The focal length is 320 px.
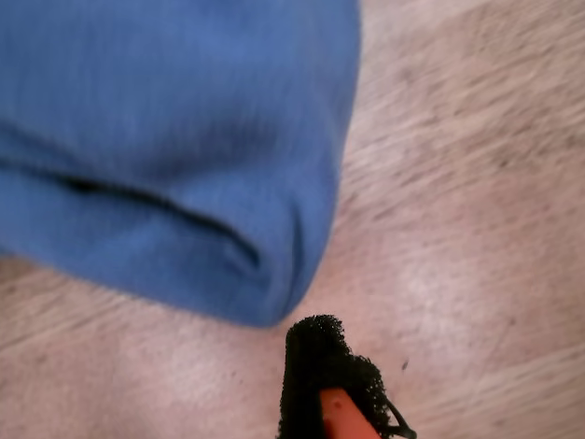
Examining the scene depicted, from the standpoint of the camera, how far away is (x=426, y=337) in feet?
0.45

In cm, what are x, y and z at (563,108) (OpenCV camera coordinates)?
(11.0, -4.5, 13.7)

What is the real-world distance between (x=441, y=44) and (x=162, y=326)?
173 millimetres

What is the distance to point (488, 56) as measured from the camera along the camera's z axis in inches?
5.51

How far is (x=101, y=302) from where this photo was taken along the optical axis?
5.49 inches

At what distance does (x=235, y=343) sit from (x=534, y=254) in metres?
0.13

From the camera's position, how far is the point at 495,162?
0.14m

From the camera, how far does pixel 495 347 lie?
0.440 ft

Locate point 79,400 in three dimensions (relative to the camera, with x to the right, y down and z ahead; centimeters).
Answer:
(-9.8, 8.3, 13.8)

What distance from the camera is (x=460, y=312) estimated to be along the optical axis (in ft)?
0.45

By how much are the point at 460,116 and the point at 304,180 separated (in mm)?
76

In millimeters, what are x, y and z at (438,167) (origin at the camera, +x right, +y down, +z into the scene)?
(61, -22, 139)

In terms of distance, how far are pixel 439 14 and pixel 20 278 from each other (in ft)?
0.74

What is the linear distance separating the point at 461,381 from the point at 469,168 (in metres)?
0.09

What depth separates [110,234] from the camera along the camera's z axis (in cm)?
12.0

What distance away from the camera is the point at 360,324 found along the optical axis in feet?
0.45

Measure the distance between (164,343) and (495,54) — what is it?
0.19m

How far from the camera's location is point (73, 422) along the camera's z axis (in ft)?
0.45
